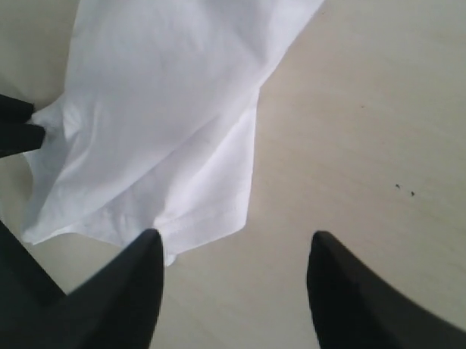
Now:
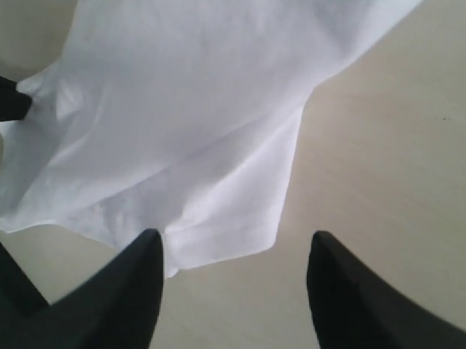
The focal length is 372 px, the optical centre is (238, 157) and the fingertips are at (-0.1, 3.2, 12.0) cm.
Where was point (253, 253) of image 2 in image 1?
[228, 235]
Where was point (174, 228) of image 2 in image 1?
[162, 220]
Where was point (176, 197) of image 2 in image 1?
[160, 194]
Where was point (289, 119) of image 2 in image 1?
[240, 119]
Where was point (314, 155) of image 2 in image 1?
[270, 148]
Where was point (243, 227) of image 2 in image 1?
[217, 214]
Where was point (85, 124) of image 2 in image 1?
[86, 139]
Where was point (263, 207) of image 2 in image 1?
[231, 195]
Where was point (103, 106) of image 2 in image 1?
[98, 120]
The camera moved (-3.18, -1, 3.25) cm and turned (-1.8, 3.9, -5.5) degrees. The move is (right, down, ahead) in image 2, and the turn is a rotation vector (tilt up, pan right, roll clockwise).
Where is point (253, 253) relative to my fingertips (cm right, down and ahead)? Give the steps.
In image 1: (228, 235)
Lens distortion: small
With the camera's turn undone = (228, 235) rotated by (1.8, -3.9, 5.5) degrees = (196, 221)
Shift in x = 196 - 253 = -57 px
Pixels from centre = 196 - 238 = -42 px
Depth = (focal length · move right - pixels from centre · move ahead) / shift = (372 · (-3.18) - (-42) · 3.25) / (-57) = (-1182.96 - (-136.5)) / (-57) = -1046.46 / (-57) = 18.4 cm
Right of the camera = (x - centre x) · depth / focal length = (253 - 238) · 18.4 / 372 = 0.7 cm
Down from the camera = (y - centre y) · depth / focal length = (253 - 157) · 18.4 / 372 = 4.7 cm
Offset = (right, down, depth) - fingertips = (0.7, 4.7, 18.4) - (-0.1, 3.2, 12.0) = (0.8, 1.5, 6.4) cm
Between the fingers? no
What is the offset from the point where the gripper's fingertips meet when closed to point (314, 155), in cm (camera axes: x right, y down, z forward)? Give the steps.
In image 1: (270, 148)
Lens distortion: small
With the camera's turn undone = (270, 148) rotated by (1.8, -3.9, 5.5) degrees = (246, 138)
Shift in x = 246 - 314 = -68 px
Pixels from centre = 246 - 238 = 8 px
Depth = (focal length · move right - pixels from centre · move ahead) / shift = (372 · (-3.18) - 8 · 3.25) / (-68) = (-1182.96 - 26) / (-68) = -1208.96 / (-68) = 17.8 cm
Right of the camera = (x - centre x) · depth / focal length = (314 - 238) · 17.8 / 372 = 3.6 cm
Down from the camera = (y - centre y) · depth / focal length = (155 - 157) · 17.8 / 372 = -0.1 cm
Offset = (right, down, depth) - fingertips = (3.6, -0.1, 17.8) - (-0.1, 3.2, 12.0) = (3.7, -3.3, 5.8) cm
Between the fingers? no
